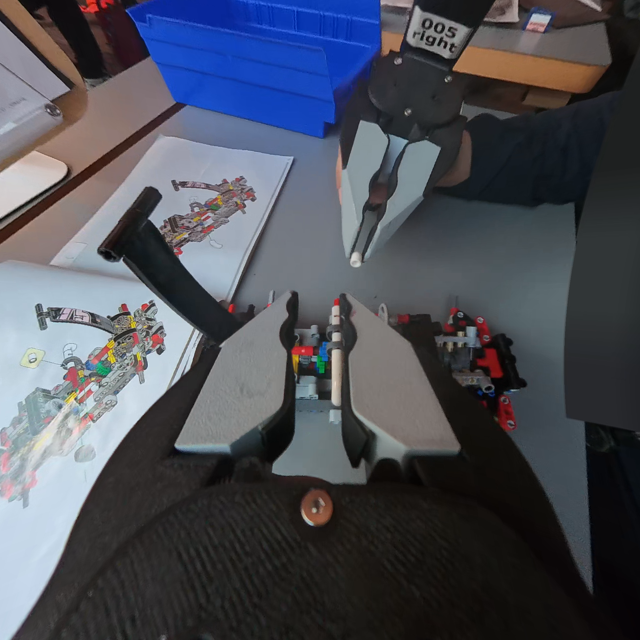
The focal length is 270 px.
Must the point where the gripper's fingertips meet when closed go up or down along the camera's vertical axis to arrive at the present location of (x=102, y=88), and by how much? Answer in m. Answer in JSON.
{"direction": "up", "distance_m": 0.378}

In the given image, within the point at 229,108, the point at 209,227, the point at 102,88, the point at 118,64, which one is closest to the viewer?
the point at 209,227

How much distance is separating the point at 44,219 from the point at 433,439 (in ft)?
1.462

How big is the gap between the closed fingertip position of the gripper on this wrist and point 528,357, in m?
0.208

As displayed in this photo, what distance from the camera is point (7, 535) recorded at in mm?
165

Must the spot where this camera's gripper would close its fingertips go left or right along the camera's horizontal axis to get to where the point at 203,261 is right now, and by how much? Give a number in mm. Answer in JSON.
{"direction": "left", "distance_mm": 119}

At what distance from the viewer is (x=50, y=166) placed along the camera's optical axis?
1.146 feet

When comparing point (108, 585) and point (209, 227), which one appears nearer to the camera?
point (108, 585)

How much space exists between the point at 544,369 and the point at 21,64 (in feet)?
1.910

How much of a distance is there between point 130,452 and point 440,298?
26.6 cm

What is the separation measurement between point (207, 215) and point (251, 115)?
0.696 ft

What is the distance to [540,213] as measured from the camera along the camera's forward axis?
1.066ft

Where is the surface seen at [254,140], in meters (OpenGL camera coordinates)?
(-0.096, 0.261, -0.391)

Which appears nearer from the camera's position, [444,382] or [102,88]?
[444,382]

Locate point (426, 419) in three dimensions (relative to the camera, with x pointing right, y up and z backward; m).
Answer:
(0.028, -0.026, -0.070)

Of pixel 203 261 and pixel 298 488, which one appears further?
pixel 203 261

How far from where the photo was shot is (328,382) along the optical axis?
0.710ft

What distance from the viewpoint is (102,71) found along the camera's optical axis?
1.608 meters

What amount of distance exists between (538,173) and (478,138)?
0.261ft

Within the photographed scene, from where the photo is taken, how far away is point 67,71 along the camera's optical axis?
0.304 m

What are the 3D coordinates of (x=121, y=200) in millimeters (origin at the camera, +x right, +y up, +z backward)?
(-236, 143, -320)

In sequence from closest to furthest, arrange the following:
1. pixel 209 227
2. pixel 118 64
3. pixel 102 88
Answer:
pixel 209 227
pixel 102 88
pixel 118 64

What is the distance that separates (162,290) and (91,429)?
0.138 metres

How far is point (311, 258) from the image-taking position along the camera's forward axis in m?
0.287

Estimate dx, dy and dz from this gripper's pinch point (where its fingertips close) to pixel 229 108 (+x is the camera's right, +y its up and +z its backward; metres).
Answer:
(-0.138, 0.308, -0.259)

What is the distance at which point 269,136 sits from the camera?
39.6 centimetres

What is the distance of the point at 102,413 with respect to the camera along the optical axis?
193 millimetres
